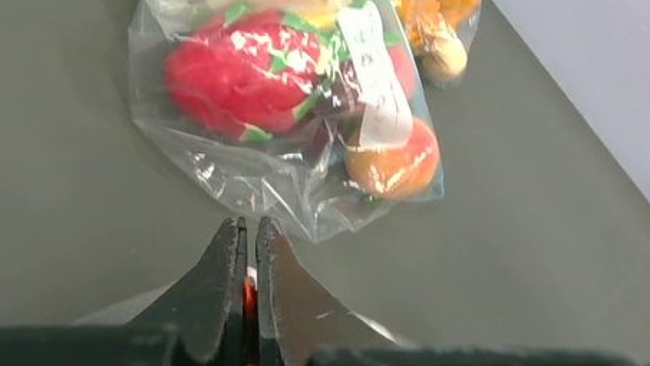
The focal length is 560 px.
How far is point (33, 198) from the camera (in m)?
0.37
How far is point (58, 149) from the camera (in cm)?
39.3
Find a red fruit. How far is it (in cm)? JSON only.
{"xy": [246, 73], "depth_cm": 39.0}
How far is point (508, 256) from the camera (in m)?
0.53
